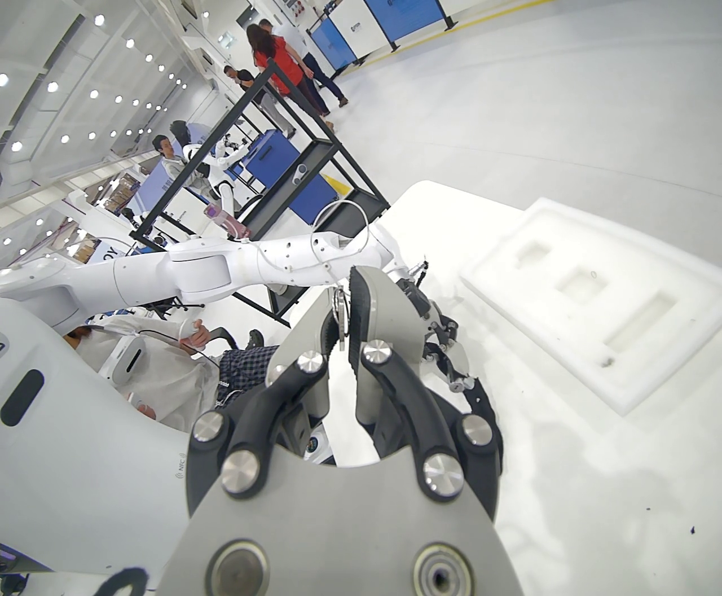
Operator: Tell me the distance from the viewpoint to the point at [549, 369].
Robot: About 368 millimetres.
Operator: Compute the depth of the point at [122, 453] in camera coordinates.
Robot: About 318 millimetres.
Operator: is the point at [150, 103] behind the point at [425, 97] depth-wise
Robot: Yes.
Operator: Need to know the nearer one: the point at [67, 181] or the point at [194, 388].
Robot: The point at [194, 388].
